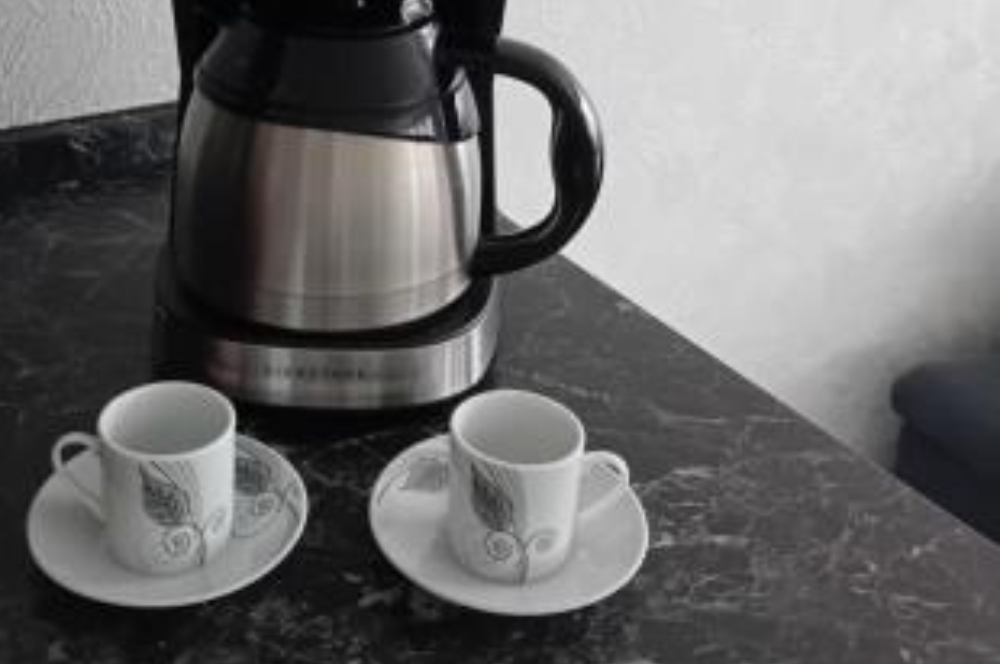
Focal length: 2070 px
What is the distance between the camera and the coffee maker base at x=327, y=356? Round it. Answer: About 0.95 m.
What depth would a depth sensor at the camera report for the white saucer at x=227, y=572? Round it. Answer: About 0.86 m.
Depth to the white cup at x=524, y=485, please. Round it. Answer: About 0.84 m.
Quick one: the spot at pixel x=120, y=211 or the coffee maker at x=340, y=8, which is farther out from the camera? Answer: The spot at pixel x=120, y=211.
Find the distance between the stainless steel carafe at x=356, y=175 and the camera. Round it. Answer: About 0.94 m.
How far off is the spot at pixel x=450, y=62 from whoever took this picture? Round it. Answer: About 0.97 m.
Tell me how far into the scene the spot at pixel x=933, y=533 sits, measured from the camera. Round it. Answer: About 0.92 m.
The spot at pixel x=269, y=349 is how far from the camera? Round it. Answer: About 0.95 m.
